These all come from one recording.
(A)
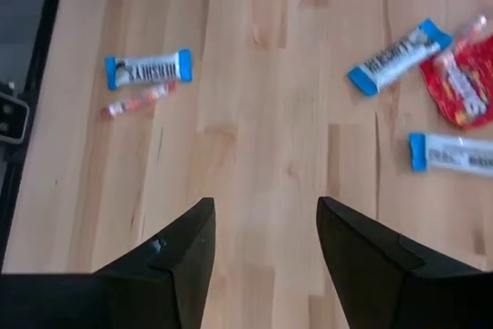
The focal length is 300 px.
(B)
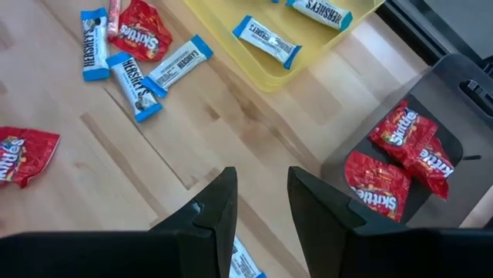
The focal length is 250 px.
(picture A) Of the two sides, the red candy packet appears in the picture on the right.
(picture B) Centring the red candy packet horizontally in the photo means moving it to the right.
